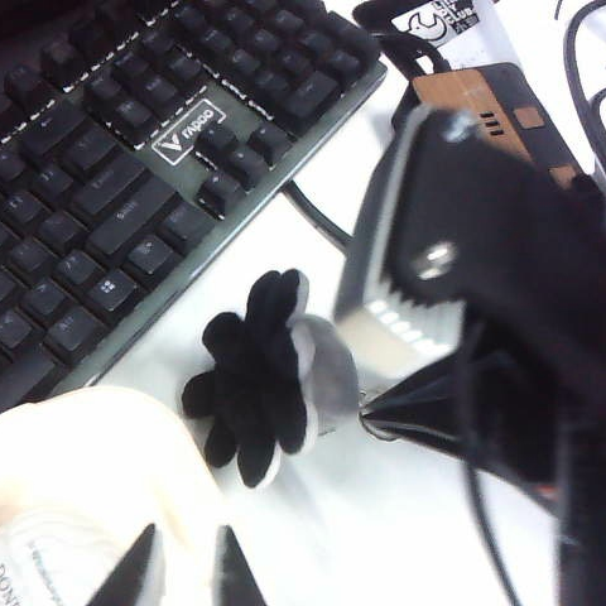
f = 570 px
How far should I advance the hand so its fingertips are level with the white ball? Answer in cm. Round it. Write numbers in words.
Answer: Seven centimetres
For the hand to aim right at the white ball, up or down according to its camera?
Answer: Down
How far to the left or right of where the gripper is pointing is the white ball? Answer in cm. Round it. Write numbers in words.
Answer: Left six centimetres
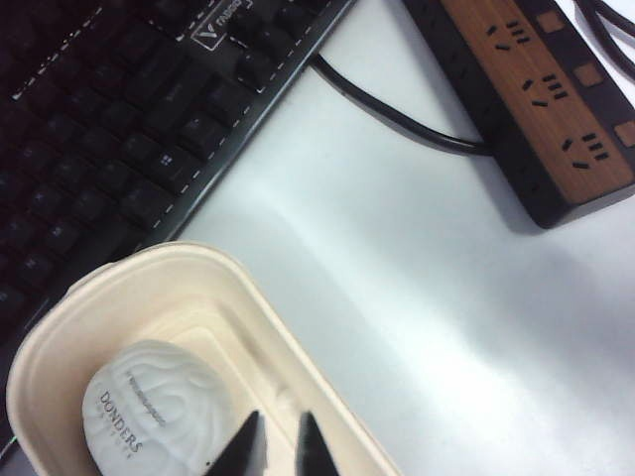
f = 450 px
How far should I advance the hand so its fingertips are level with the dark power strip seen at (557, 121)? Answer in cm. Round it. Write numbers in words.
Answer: Nineteen centimetres
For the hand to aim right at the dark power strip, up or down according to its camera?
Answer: Up
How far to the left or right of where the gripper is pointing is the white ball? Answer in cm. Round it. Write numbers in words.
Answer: Left six centimetres
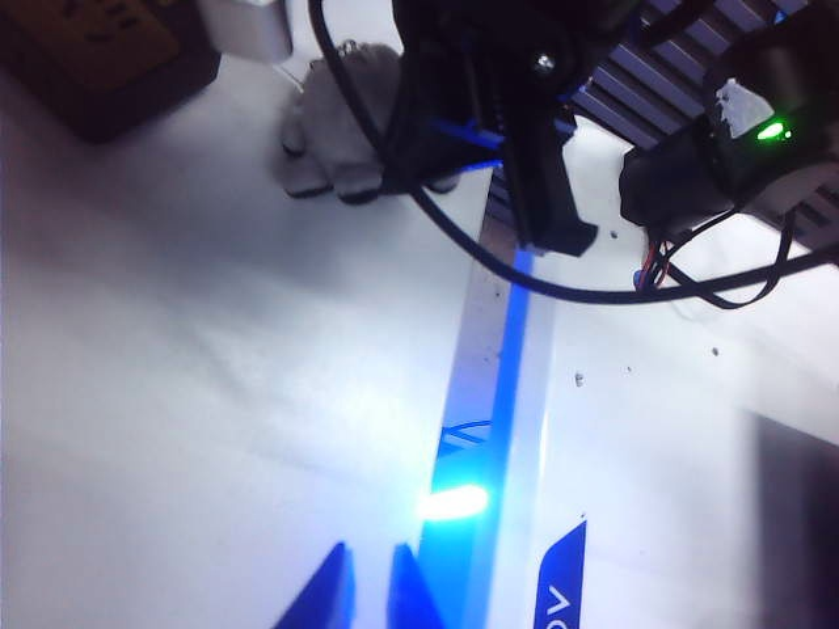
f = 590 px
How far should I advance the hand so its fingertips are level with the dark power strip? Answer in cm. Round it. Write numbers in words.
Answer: Seventeen centimetres
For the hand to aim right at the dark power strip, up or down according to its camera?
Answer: Up
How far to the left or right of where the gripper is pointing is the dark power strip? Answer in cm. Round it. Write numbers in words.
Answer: Left eleven centimetres
